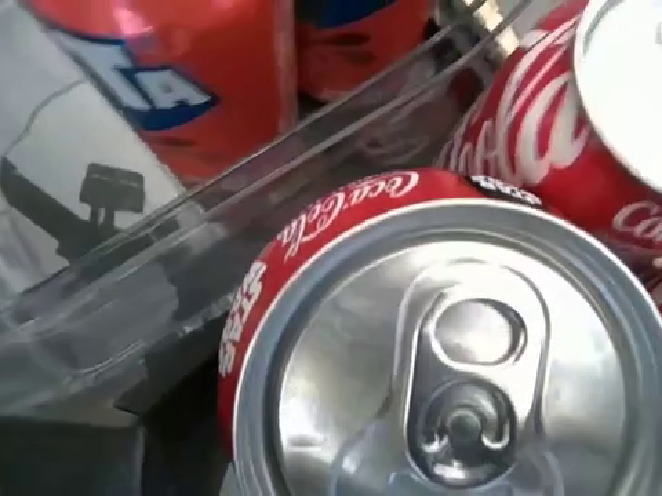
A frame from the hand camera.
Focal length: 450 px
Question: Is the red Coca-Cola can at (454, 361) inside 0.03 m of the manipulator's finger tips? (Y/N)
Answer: N

